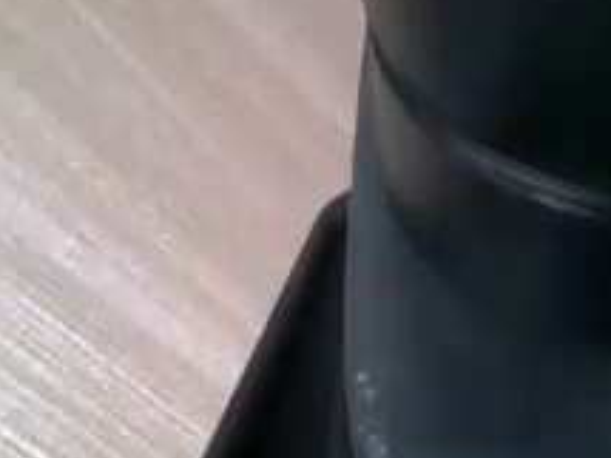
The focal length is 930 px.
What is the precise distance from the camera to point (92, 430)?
0.305 metres

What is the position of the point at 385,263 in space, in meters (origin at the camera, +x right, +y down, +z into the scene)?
(0.007, 0.003, 0.076)

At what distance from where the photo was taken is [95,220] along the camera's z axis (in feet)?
1.087

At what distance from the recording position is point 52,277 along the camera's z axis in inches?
12.41

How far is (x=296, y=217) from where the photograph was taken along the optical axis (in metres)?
0.385

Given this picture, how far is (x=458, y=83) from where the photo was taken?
55 millimetres

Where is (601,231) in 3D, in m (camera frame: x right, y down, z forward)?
(0.019, 0.000, 0.058)

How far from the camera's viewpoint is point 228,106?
383 mm

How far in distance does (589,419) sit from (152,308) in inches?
10.80

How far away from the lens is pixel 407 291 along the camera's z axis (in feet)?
0.244

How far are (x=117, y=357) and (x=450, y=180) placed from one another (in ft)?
0.887

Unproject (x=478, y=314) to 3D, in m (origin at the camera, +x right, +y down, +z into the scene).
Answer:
(0.014, 0.007, 0.073)

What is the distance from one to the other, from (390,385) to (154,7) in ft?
1.073

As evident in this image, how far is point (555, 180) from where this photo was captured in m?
0.056

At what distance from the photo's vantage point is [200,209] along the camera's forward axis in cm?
35.8
